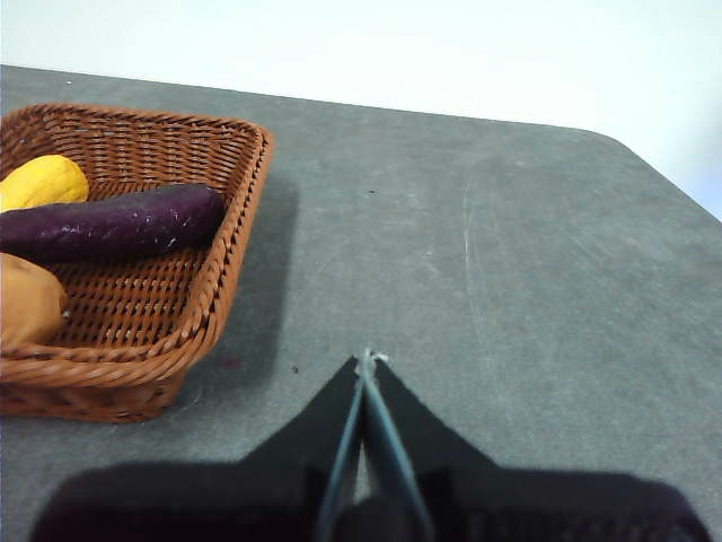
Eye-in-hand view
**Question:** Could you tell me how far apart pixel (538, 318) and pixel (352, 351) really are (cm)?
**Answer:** Roughly 14.0 cm.

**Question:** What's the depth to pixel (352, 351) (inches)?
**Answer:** Roughly 12.2 in.

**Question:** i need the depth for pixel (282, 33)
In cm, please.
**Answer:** I'd estimate 66.9 cm.

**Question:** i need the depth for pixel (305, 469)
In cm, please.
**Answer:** About 5.7 cm.

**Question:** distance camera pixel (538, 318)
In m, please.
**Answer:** 0.360 m, roughly.

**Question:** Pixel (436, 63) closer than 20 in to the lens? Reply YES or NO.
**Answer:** NO

